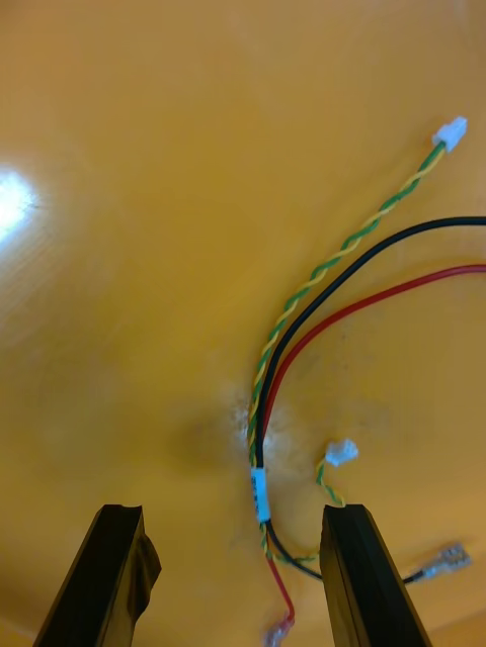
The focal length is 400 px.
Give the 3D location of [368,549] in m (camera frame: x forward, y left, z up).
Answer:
(0.084, -0.028, -0.048)

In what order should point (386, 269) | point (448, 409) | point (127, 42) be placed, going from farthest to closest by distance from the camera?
point (448, 409)
point (386, 269)
point (127, 42)

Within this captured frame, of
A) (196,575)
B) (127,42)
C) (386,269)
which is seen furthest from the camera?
(196,575)

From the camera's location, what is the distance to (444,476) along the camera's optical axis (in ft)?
0.424

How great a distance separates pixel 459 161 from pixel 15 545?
173 mm

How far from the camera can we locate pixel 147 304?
0.319 ft

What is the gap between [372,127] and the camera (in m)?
0.082

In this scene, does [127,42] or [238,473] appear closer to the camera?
[127,42]

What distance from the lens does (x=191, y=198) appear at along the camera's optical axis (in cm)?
8.6

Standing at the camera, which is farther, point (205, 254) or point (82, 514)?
point (82, 514)

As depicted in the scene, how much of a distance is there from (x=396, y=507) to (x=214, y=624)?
0.093 meters

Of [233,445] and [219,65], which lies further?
[233,445]

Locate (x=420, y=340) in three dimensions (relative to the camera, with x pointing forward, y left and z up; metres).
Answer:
(0.105, -0.049, -0.005)

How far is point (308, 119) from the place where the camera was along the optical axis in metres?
0.080

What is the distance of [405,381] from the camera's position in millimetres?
111

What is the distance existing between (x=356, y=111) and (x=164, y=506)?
0.124m

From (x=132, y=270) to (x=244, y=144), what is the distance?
0.037 metres

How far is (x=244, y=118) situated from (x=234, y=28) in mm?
15

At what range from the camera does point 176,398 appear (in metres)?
0.110

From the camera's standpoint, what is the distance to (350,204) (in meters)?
0.088

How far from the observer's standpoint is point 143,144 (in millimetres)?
81

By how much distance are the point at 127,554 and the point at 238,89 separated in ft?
0.321

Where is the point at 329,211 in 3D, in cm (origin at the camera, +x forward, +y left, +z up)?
(8.9, -2.1, 2.5)
